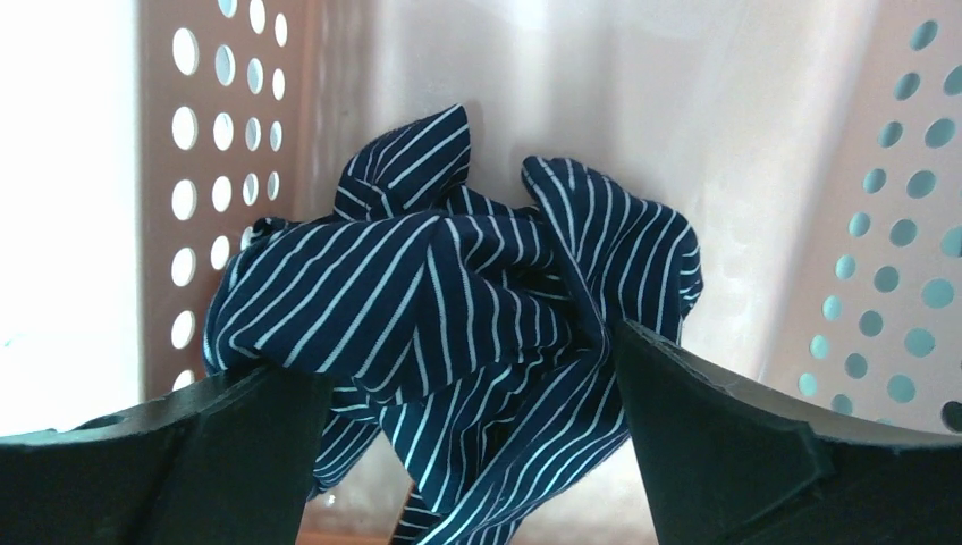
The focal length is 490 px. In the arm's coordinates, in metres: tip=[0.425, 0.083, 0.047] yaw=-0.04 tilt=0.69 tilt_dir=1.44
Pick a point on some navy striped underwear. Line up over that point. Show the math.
Navy striped underwear: at (454, 307)
Going straight down, the gripper lands at: (473, 329)
Gap right in the picture ≈ -0.007 m
Gap up in the picture ≈ 0.016 m
Picture right, in the arm's axes = (cos(yaw), sin(yaw)) = (cos(-0.04), sin(-0.04)) = (0.999, -0.040)
Picture up, in the arm's axes = (-sin(yaw), cos(yaw)) = (0.040, 0.999)
Move = gap right * picture right + gap up * picture up = -0.007 * (0.999, -0.040) + 0.016 * (0.040, 0.999) = (-0.006, 0.016) m
Goal = tip + move = (0.425, 0.083) + (-0.006, 0.016) = (0.419, 0.099) m
Distance to move = sqrt((-0.006)^2 + 0.016^2) = 0.017 m
Already lined up (within 0.02 m)? 0.017 < 0.02, so yes
